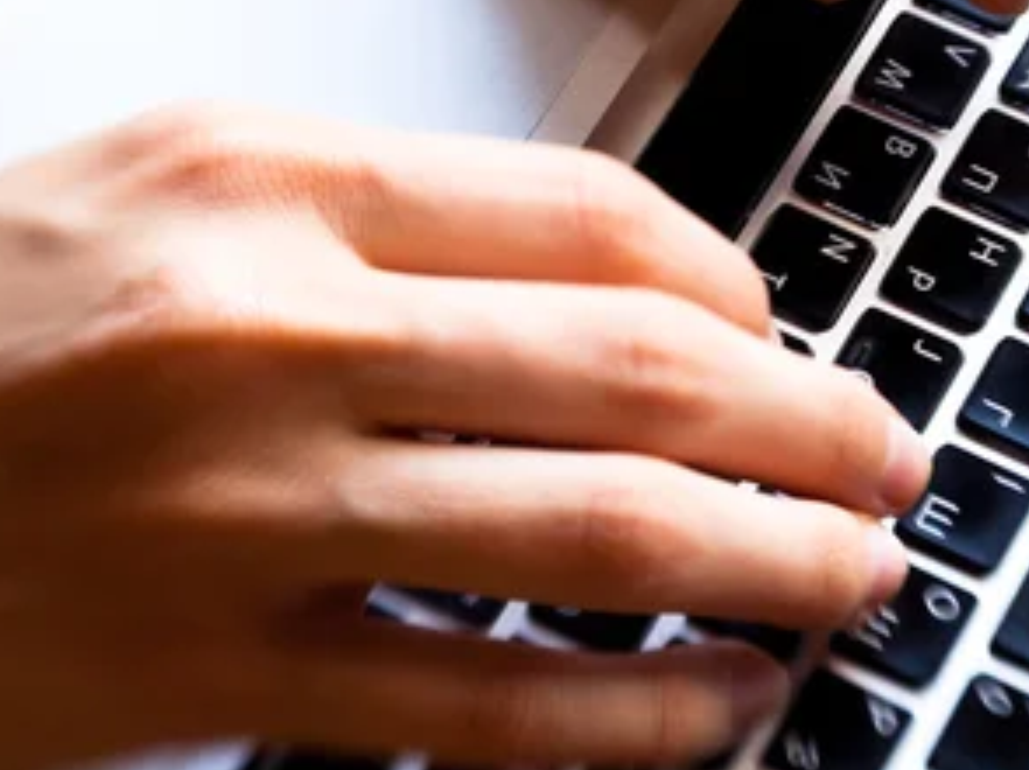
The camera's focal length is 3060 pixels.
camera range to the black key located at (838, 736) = 0.404 meters
